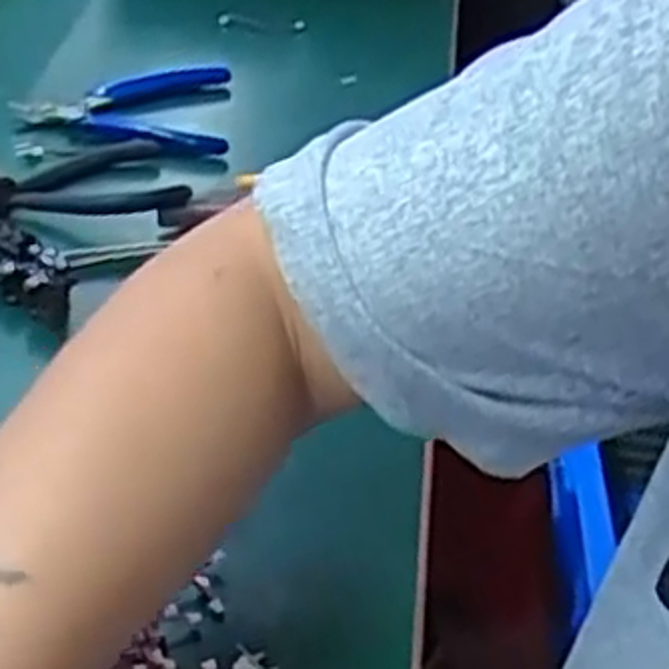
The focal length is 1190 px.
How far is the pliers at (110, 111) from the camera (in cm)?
69.5
